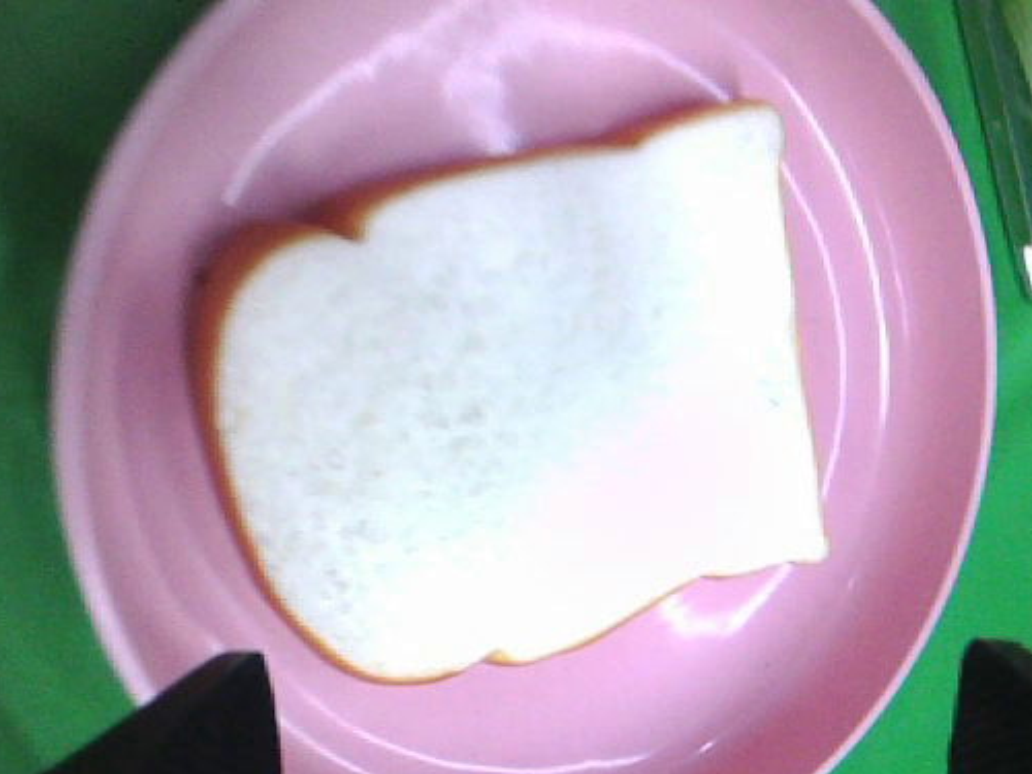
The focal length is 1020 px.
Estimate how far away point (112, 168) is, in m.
0.154
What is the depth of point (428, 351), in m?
0.190
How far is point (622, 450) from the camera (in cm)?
21.4
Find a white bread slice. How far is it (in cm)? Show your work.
Location: (500, 391)
Opposite edges: (222, 477), (797, 342)
Apparent size = sqrt((797 - 222)^2 + (477 - 342)^2) = 591 px
True size: about 12.6 cm
Depth = focal length * true size / apparent size = 1020 * 12.6 / 591 = 21.7 cm
